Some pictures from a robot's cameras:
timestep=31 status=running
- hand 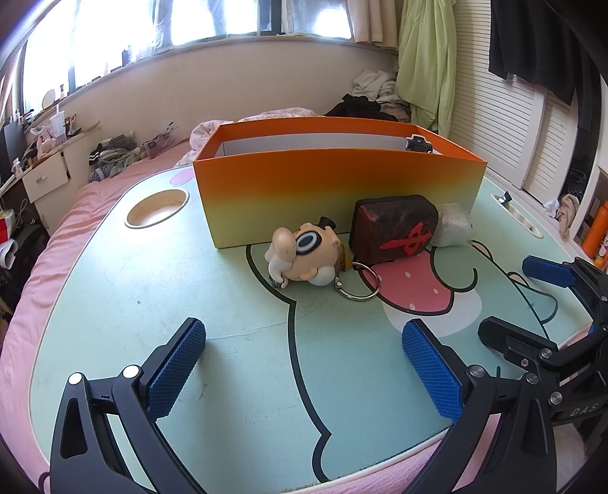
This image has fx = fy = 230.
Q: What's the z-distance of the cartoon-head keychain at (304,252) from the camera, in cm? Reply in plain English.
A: 11.8 cm from the camera.
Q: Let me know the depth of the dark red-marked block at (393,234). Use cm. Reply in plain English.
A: I'd estimate 13.4 cm.
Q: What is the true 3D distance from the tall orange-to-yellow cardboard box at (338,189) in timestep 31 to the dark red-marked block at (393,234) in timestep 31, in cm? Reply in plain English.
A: About 4.4 cm, straight-line.
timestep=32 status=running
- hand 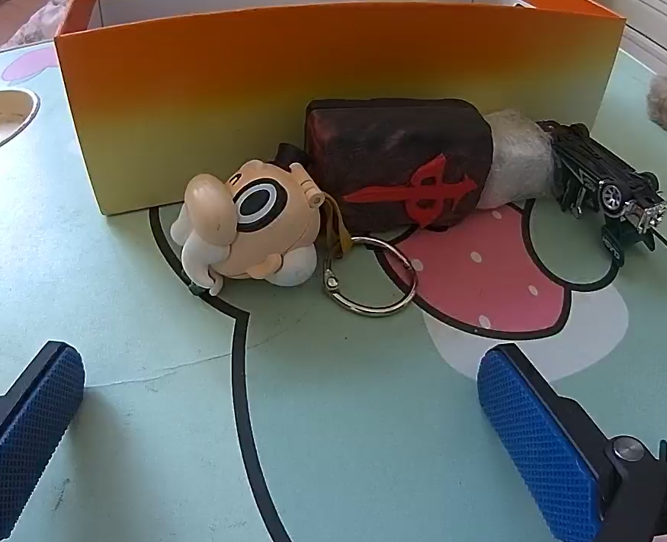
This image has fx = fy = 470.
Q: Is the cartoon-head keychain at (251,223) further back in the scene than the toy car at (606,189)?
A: No
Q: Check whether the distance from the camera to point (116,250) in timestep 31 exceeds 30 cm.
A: No
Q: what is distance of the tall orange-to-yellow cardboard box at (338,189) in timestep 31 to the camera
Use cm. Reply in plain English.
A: 14.3 cm from the camera.
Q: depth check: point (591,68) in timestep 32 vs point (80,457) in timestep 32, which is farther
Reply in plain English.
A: Point (591,68) in timestep 32 is deeper.
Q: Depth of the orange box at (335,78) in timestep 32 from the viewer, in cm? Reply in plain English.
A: About 13.6 cm.
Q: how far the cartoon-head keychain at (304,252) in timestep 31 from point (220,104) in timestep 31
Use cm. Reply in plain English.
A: Around 127.6 cm.
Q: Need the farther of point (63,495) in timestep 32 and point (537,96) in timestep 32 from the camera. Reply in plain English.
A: I'd go with point (537,96) in timestep 32.
